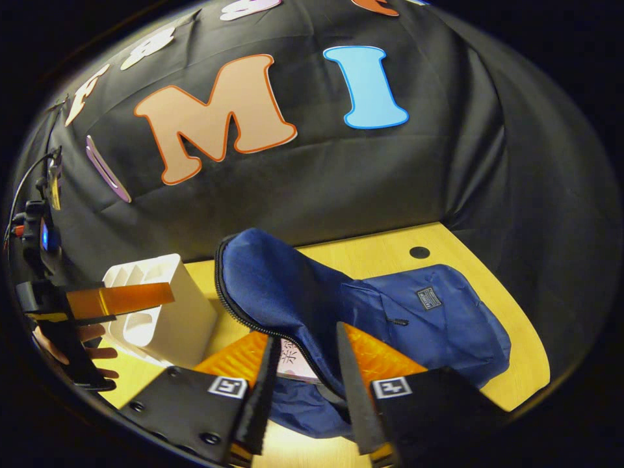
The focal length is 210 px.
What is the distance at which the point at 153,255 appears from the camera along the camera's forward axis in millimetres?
569

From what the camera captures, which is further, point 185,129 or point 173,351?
point 185,129

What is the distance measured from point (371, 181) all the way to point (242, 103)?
357mm

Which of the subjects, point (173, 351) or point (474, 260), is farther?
point (474, 260)

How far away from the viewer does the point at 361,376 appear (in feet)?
0.230

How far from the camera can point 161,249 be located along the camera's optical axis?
56.2cm

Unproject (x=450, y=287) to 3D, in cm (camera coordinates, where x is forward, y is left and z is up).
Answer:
(29.2, -24.1, -10.4)

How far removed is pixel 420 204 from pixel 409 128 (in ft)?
0.776

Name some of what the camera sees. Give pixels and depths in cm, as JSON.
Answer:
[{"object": "bookshelf", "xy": [174, 312], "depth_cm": 26.6}, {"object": "blue schoolbag", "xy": [437, 318], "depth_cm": 25.6}, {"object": "yellow table", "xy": [366, 257], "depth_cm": 49.1}]

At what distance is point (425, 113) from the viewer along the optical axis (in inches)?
14.15

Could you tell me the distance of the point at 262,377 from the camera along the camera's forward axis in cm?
6.9

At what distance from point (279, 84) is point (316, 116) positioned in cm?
11.9

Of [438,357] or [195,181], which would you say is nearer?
[438,357]

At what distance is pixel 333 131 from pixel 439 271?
1.272ft

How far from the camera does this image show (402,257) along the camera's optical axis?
1.514ft

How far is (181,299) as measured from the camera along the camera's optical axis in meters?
0.299

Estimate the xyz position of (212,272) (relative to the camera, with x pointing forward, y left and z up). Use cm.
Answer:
(56.8, 30.1, -13.1)

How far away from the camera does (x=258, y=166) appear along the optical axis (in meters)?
0.429
